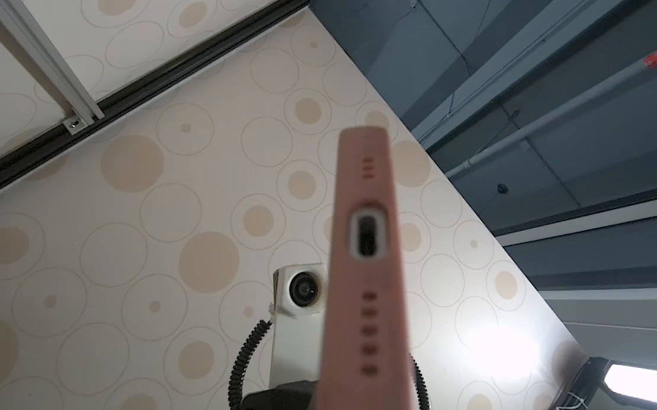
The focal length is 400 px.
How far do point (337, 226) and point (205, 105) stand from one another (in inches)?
31.36

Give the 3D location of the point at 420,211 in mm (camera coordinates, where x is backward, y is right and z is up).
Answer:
(-869, 207, -11)

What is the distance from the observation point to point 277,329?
27.2 centimetres

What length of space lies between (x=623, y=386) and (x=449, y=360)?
33.3 cm

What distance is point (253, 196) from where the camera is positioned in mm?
797

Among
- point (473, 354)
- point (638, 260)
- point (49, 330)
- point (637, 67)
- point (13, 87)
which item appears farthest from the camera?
point (638, 260)

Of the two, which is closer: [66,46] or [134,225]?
[66,46]

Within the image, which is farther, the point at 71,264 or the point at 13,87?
the point at 71,264

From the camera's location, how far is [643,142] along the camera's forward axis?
245.9 centimetres

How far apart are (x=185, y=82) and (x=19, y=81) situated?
0.280 metres

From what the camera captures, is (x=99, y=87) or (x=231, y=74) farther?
(x=231, y=74)

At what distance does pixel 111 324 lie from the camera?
2.300 ft

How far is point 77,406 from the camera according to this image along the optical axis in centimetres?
66.9

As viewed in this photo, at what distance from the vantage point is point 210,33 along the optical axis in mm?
805

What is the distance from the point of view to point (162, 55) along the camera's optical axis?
76.2 centimetres

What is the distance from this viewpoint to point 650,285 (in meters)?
2.159

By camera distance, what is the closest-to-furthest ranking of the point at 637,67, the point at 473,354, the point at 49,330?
1. the point at 49,330
2. the point at 473,354
3. the point at 637,67

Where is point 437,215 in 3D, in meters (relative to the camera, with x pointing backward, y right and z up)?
(-0.876, 0.247, -0.020)

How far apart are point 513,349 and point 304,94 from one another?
2.272 ft

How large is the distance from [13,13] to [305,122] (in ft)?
1.637

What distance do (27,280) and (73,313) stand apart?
9.0 centimetres

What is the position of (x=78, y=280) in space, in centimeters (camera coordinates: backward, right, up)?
(-70.4, -41.7, -11.7)

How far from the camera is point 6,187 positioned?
703mm
